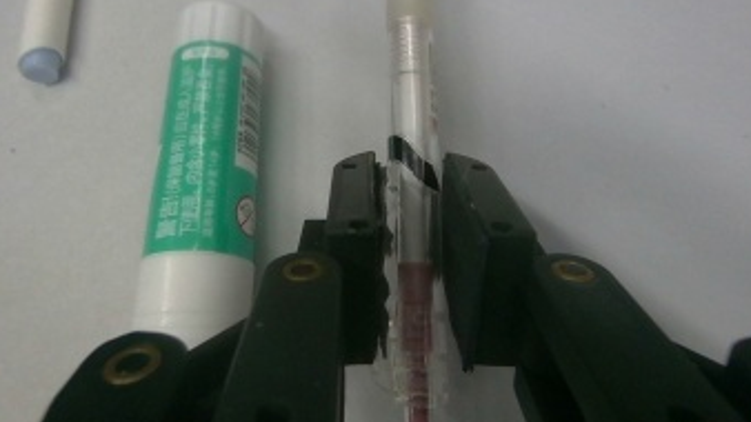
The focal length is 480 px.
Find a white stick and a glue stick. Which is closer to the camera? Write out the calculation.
White stick: at (43, 54), depth ≈ 14.9 cm
Glue stick: at (196, 265), depth ≈ 10.2 cm
Compare the depths: 10.2 < 14.9
Answer: glue stick
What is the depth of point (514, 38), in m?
0.146
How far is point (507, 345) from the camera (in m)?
0.077
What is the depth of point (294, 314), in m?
0.061
